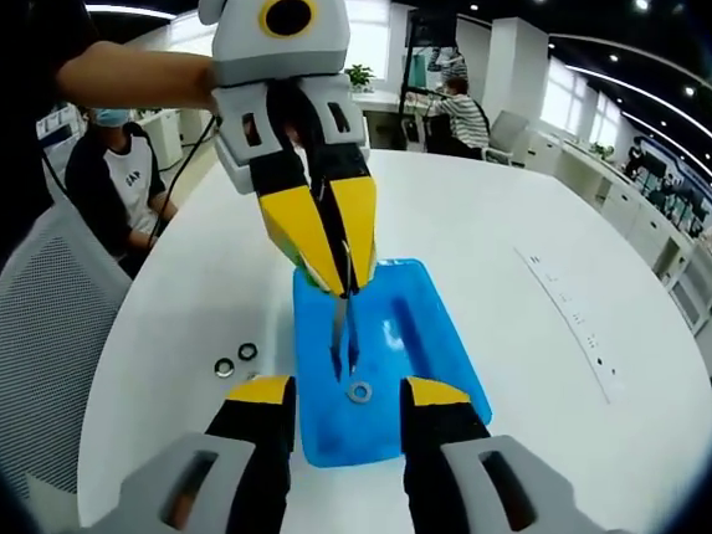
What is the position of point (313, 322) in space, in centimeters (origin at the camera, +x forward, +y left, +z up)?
(24.9, 4.1, -5.4)

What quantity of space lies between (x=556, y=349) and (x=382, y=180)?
1.438 ft

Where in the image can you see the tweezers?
(337,325)

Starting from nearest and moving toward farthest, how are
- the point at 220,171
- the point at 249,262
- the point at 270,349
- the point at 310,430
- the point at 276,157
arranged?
the point at 276,157 < the point at 310,430 < the point at 270,349 < the point at 249,262 < the point at 220,171

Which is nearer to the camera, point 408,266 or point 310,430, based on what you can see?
point 310,430

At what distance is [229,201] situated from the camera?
420mm

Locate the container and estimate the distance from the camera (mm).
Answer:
[424,344], 230 mm

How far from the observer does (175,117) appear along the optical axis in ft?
7.728

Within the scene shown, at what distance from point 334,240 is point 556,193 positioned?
0.884 metres

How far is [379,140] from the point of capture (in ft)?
8.708

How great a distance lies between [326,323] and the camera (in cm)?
25.0

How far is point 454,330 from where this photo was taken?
7.57 inches

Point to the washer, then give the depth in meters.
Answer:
[360, 393], 0.199 meters

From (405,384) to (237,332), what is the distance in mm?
191

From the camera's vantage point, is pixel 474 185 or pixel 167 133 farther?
pixel 167 133

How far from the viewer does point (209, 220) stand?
37.4cm

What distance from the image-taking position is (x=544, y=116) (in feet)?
10.949

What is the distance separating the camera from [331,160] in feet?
0.372

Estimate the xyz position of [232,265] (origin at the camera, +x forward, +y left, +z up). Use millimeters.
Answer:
(303, 153, 2)

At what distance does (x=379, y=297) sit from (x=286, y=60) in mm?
227
